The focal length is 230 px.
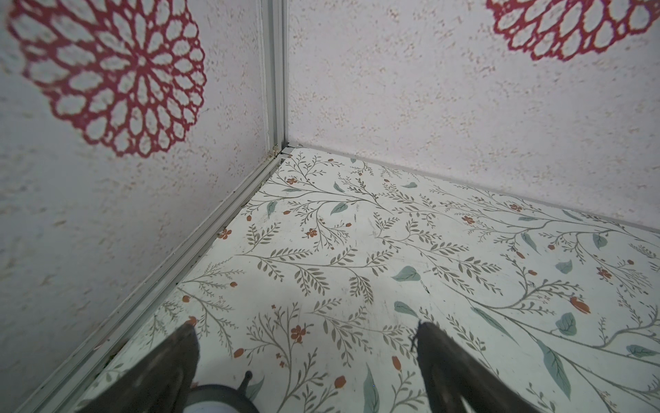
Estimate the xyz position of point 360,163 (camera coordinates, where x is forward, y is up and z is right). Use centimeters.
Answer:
(42.0, 6.8, 9.0)

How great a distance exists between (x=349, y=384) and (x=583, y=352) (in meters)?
0.21

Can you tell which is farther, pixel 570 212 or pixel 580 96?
pixel 570 212

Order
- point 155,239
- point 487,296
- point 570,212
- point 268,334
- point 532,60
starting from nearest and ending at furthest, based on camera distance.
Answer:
point 268,334 → point 487,296 → point 155,239 → point 532,60 → point 570,212

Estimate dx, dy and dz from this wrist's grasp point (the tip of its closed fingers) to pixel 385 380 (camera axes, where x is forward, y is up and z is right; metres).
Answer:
(0.091, -0.081, 0.061)

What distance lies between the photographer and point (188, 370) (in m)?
0.09

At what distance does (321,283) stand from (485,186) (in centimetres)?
36.9

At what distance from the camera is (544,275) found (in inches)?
10.37

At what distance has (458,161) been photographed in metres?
0.41

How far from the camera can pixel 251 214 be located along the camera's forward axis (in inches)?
12.37

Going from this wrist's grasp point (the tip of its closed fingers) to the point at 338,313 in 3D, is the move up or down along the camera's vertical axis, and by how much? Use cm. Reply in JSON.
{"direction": "down", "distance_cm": 4.7}

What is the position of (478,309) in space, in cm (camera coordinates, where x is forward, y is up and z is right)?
(23.1, -9.8, 16.8)

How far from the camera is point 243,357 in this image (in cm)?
19.2

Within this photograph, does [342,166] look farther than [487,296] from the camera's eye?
Yes

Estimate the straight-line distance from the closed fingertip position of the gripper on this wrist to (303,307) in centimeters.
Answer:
13.8

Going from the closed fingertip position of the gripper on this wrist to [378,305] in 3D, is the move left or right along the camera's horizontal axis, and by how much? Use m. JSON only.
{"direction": "right", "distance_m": 0.068}

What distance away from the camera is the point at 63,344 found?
0.714ft

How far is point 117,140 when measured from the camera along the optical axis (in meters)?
0.22

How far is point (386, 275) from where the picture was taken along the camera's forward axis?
0.833ft

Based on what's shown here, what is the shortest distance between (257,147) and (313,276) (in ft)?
0.97

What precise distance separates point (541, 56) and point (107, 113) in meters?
0.51

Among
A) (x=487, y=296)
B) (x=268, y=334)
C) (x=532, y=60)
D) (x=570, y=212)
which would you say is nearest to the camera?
(x=268, y=334)

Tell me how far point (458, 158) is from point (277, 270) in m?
0.37

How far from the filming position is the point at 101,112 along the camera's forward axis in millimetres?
202

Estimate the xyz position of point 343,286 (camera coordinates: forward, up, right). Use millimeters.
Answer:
(242, -81, 34)

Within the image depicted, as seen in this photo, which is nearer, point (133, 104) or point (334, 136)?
point (133, 104)

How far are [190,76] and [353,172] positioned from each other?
26.3 centimetres
